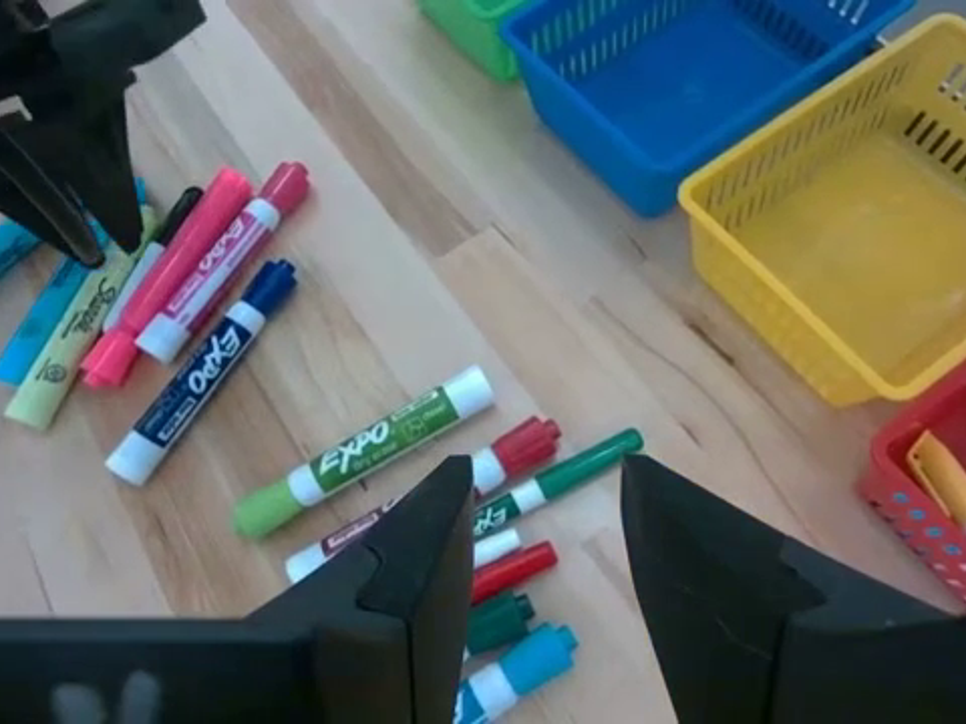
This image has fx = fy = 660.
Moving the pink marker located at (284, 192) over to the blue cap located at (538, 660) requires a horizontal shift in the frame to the right.
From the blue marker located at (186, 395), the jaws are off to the right as seen in the photo.
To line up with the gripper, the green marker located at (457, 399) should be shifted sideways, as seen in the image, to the right.
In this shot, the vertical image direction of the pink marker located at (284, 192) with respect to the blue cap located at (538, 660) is up.
